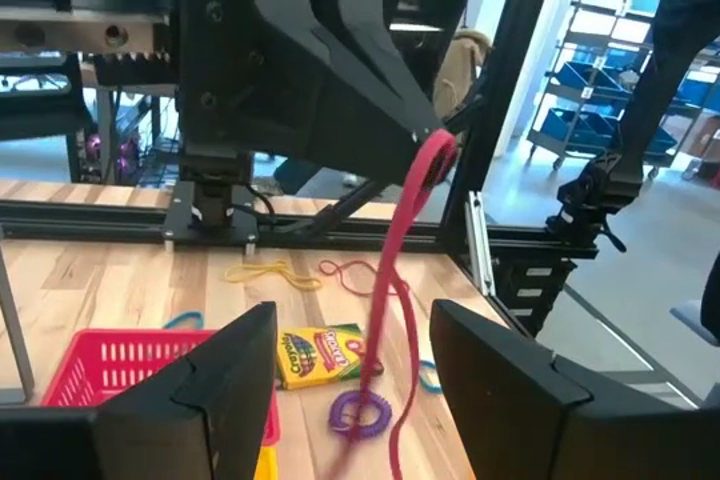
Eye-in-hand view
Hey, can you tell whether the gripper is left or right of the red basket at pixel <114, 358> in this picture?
right
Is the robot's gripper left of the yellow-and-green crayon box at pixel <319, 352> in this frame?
no
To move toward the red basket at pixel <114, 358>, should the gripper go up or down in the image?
down
